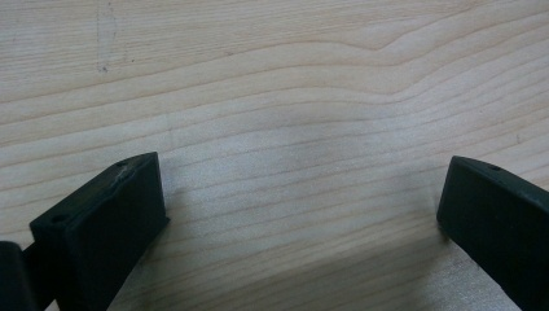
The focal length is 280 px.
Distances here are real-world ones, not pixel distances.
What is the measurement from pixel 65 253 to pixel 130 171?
0.077 feet

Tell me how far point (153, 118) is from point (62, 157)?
35 mm

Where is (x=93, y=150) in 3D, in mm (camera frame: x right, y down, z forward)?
(-67, -2, 104)

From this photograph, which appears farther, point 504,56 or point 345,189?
point 504,56

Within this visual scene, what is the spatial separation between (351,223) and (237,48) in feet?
0.288

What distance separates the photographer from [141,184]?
0.073m

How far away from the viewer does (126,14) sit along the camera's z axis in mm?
134

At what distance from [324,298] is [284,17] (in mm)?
120

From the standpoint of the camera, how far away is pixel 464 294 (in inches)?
3.33

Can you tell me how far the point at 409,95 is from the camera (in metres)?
0.115

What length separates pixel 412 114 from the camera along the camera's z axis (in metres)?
0.111

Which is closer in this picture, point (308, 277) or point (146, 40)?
point (308, 277)

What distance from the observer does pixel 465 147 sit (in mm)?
106

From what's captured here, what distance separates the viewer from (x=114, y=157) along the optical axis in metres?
0.103

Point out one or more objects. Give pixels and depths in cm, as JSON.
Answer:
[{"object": "table", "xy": [272, 78], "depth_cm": 11.8}]

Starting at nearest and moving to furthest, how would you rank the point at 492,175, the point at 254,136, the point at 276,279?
the point at 492,175 → the point at 276,279 → the point at 254,136

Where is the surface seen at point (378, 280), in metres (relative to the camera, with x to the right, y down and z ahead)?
(0.033, 0.039, 0.086)

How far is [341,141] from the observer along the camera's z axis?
0.348ft
